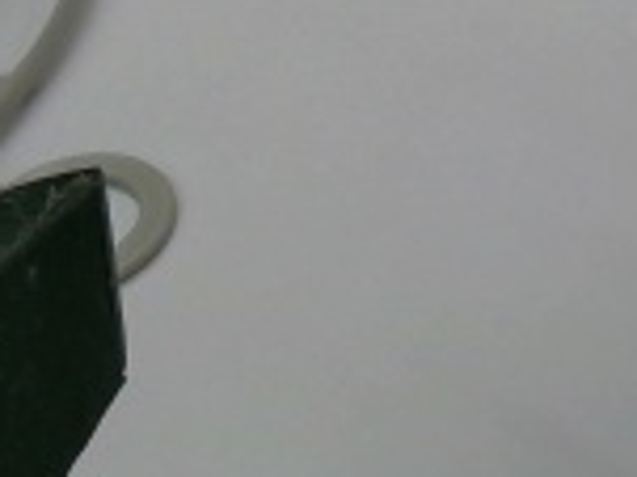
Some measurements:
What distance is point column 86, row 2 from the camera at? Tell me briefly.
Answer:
I'd estimate 420mm.
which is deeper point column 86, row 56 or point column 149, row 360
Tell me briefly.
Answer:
Point column 86, row 56 is the more distant one.
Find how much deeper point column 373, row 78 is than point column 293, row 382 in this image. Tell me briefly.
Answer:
88mm farther.
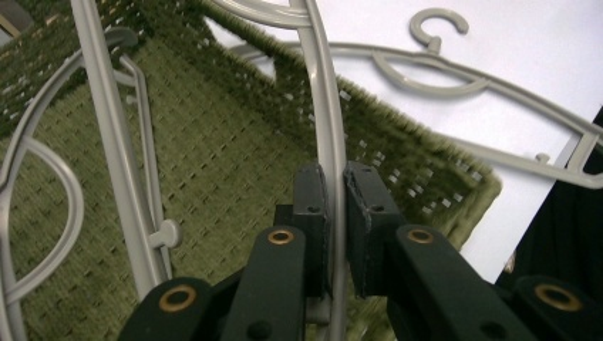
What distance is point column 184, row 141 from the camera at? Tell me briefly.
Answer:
I'd estimate 296mm.
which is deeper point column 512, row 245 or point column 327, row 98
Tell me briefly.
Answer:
Point column 512, row 245 is the more distant one.
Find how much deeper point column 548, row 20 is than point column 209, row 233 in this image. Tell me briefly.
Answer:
93mm farther.
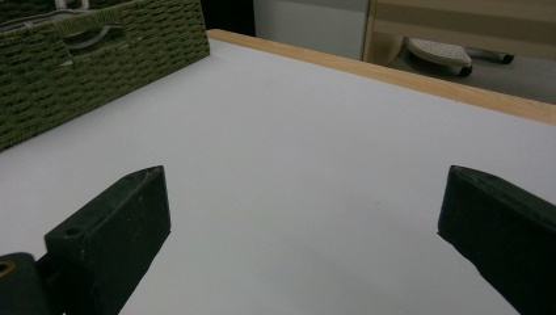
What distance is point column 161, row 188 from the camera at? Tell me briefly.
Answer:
I'd estimate 85mm.
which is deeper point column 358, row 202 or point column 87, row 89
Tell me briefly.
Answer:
Point column 87, row 89 is the more distant one.
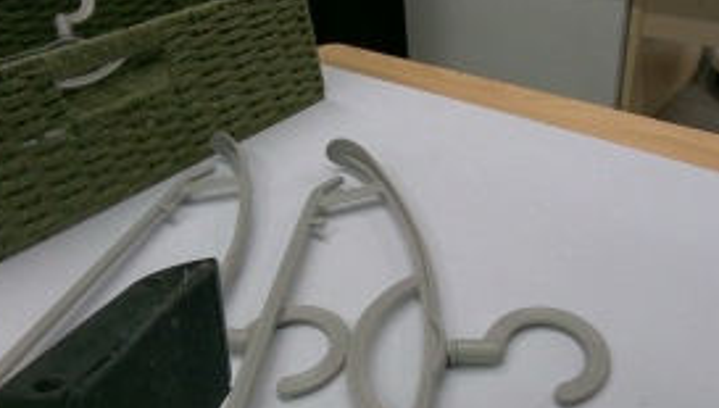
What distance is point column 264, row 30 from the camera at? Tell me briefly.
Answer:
I'd estimate 530mm.
